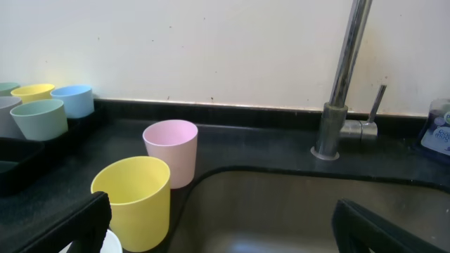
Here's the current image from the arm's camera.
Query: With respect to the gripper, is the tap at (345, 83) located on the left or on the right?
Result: The answer is right.
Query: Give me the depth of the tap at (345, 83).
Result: Maybe 343 mm.
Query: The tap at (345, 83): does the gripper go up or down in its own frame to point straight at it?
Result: You'd move down.
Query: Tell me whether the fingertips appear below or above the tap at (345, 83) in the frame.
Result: In the frame, the fingertips are below the tap at (345, 83).
